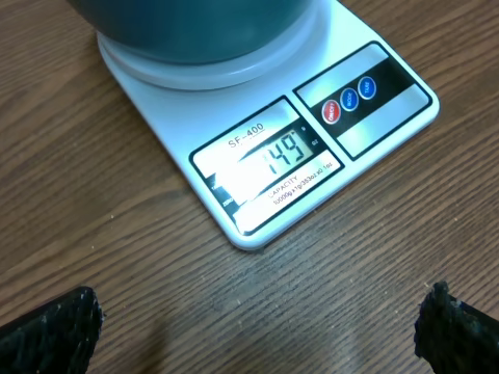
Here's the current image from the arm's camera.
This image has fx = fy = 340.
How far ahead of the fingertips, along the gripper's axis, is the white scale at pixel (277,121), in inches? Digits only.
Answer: 4.7
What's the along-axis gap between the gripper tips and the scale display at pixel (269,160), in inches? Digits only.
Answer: 4.0
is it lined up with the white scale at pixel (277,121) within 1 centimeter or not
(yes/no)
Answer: No.
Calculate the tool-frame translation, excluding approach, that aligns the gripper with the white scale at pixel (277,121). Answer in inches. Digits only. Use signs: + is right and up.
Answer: [0.3, 0.9]
